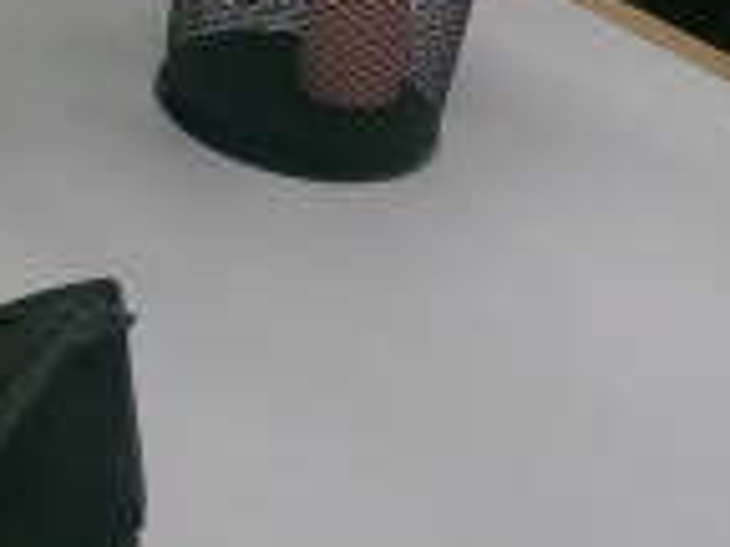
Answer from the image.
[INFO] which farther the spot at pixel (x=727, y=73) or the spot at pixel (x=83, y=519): The spot at pixel (x=727, y=73)
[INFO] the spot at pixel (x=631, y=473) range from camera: 228 mm
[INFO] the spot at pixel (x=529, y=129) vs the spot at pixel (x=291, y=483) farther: The spot at pixel (x=529, y=129)
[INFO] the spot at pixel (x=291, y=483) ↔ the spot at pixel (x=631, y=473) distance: 72 mm
